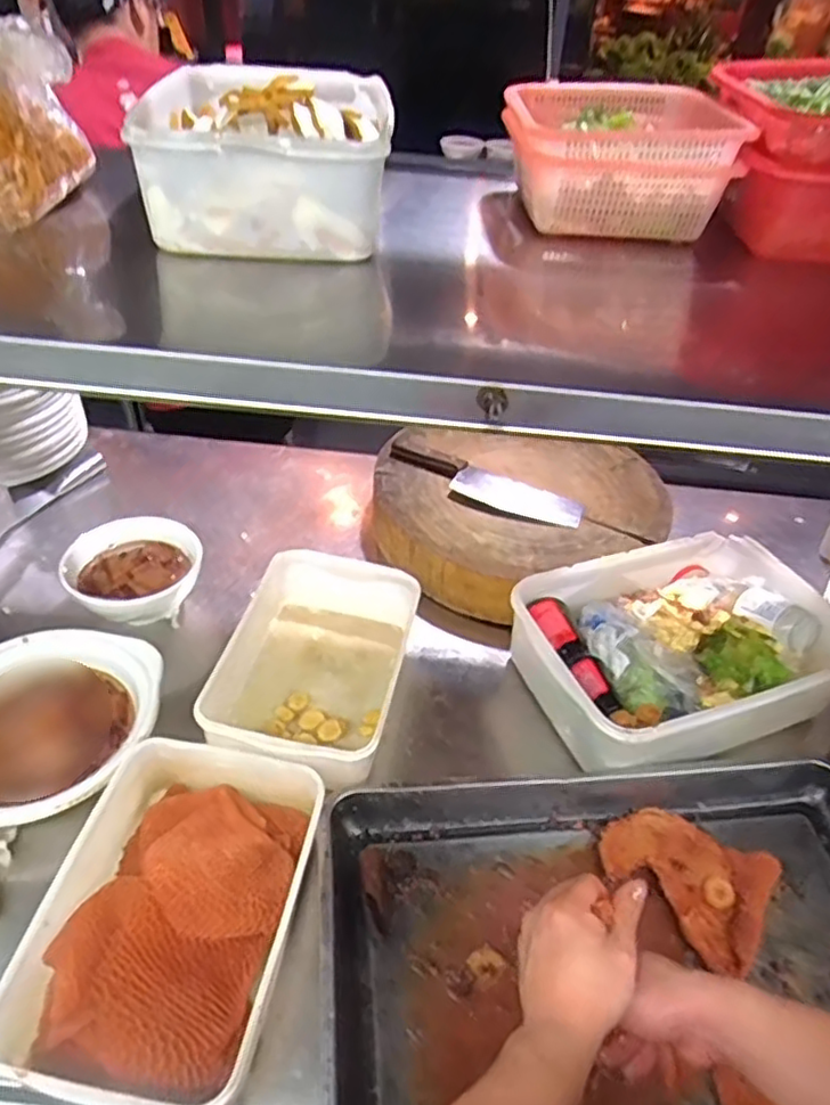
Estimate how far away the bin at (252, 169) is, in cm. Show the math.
Edge pixels: (123, 138), (392, 138)
Real size ≈ 25.3 cm
Size in pixels = 392 - 123 = 269 px
Focal length ≈ 730 px
Distance = focal length · real size / size in pixels = 730 · 25.3 / 269 = 68.7 cm
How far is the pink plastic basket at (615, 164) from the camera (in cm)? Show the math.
Edge pixels: (502, 119), (758, 137)
Real size ≈ 26.4 cm
Size in pixels = √((758 - 502)² + (137 - 119)²) = 257 px
Distance = focal length · real size / size in pixels = 730 · 26.4 / 257 = 75.0 cm
